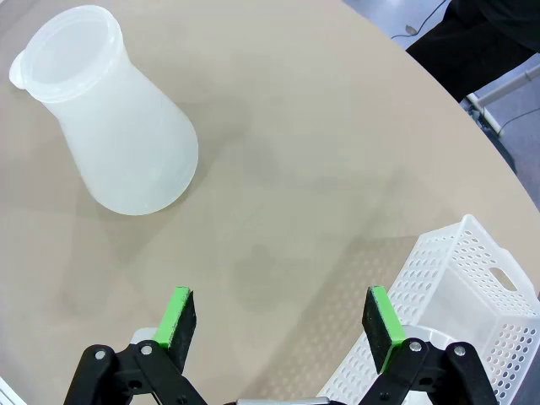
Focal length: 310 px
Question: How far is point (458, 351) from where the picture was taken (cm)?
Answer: 8.2 cm

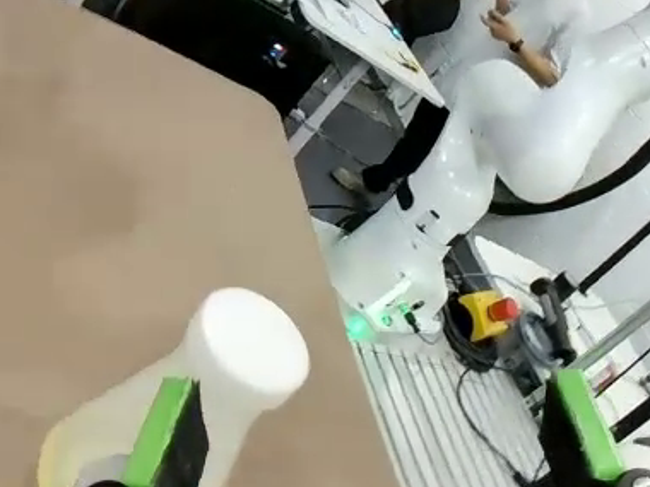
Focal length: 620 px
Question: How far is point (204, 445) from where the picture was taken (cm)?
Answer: 13.6 cm

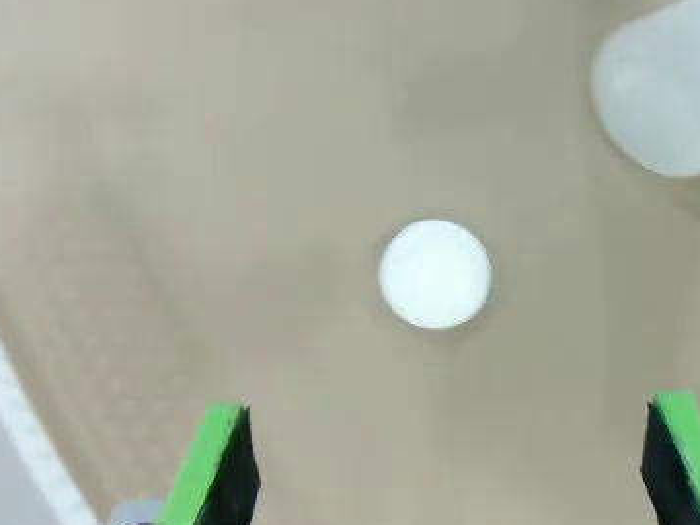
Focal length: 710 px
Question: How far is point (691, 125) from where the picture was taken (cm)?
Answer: 39.6 cm

